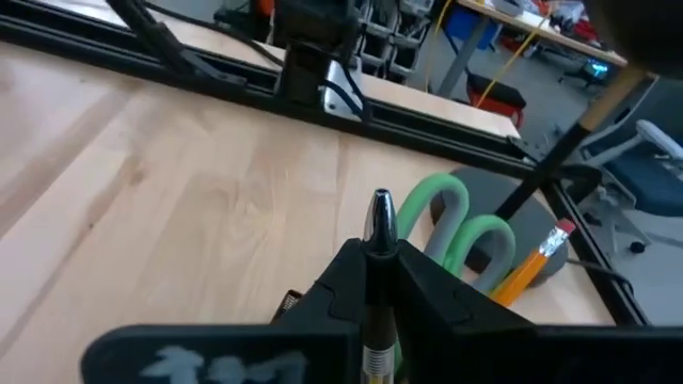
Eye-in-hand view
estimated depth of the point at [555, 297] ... 0.347 m
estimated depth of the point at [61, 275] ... 0.227 m
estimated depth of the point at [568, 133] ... 0.305 m
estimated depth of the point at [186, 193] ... 0.304 m
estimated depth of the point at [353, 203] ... 0.358 m
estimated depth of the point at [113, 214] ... 0.268 m
